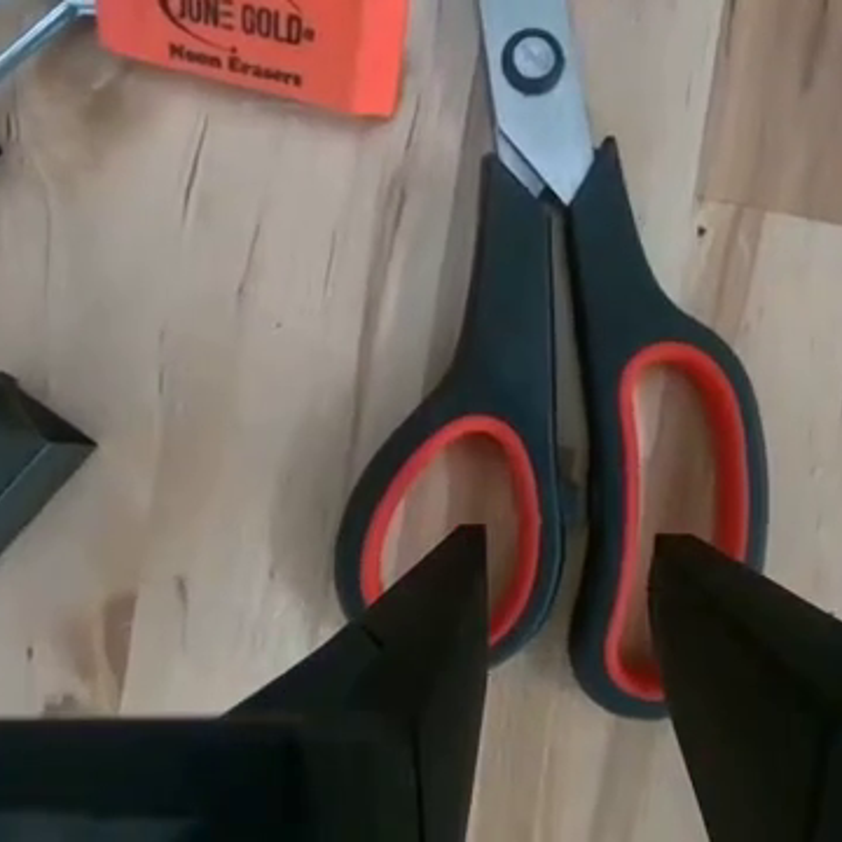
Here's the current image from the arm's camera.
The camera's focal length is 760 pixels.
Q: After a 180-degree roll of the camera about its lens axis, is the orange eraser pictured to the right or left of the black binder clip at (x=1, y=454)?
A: left
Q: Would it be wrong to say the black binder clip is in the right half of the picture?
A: yes
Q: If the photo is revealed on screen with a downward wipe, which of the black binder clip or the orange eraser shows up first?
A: the orange eraser
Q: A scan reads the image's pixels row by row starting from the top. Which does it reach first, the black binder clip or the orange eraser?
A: the orange eraser
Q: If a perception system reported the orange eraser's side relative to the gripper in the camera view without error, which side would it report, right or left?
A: left
